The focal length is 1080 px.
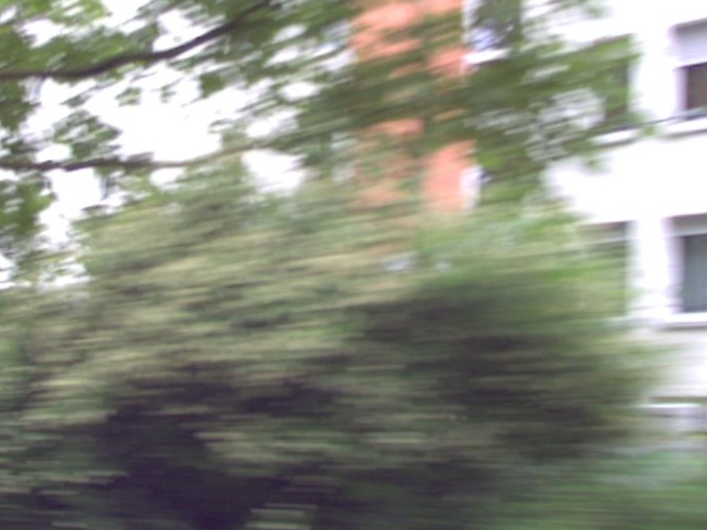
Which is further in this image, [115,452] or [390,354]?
[115,452]

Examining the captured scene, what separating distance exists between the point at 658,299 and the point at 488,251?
795mm

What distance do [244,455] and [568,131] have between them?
5213 mm

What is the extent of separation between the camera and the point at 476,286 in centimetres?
549

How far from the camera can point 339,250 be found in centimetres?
560

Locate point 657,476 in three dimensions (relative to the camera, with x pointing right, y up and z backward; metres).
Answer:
(1.50, -1.04, -5.65)

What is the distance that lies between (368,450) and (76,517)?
227 centimetres

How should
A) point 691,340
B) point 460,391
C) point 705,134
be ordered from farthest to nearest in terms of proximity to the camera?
point 705,134, point 460,391, point 691,340

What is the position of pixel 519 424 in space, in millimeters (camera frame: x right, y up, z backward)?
(843, -801, -5723)

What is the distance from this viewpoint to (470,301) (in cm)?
562

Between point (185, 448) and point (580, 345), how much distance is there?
2.20m

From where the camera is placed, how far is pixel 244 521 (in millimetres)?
6216

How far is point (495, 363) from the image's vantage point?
5.87m

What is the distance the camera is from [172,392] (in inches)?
232

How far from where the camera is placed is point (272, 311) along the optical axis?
5.53 metres

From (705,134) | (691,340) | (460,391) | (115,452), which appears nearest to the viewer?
(691,340)

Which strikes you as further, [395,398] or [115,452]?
[115,452]

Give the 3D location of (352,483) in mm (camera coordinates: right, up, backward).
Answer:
(1, -1099, -5594)

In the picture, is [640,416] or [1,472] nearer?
[640,416]

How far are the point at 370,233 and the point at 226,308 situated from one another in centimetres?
88

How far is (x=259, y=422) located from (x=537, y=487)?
1.46 metres

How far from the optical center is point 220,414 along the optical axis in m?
5.87

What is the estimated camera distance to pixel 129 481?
6457 millimetres
